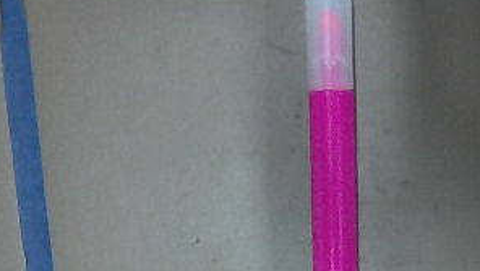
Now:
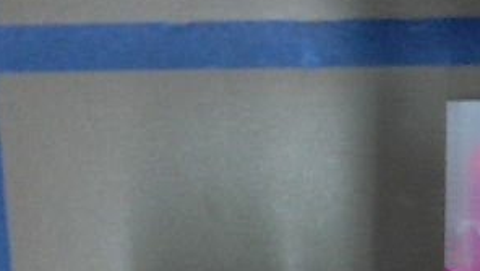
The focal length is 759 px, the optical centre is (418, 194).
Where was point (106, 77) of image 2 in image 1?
out of view
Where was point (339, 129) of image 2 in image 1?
[242, 5]
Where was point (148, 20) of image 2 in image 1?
out of view
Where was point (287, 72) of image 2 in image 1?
out of view
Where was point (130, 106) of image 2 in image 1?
out of view
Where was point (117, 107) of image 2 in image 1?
out of view
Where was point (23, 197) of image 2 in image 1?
[41, 53]
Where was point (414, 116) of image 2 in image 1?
out of view
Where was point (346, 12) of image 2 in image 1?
out of view
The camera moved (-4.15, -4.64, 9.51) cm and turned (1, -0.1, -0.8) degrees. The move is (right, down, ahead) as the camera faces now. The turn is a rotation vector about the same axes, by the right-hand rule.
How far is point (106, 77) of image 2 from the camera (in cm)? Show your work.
Same point in image 1: out of view, so can't triangulate
Estimated depth ≈ 16.2 cm
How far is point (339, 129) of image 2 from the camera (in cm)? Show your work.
Same point in image 1: (242, 5)
Lens distortion: small
Without the rotation = (242, 5) rotated by (-1, 0.1, 0.8) degrees = (247, 17)
Disparity in y = 17 - 129 = -112 px
Pixels from centre = 17 - 194 = -177 px
Depth = (focal length · move down - pixels from centre · move ahead) / disparity = (759 · (-4.64) - (-177) · 9.51) / (-112) = (-3521.76 - (-1683.27)) / (-112) = -1838.49 / (-112) = 16.4 cm
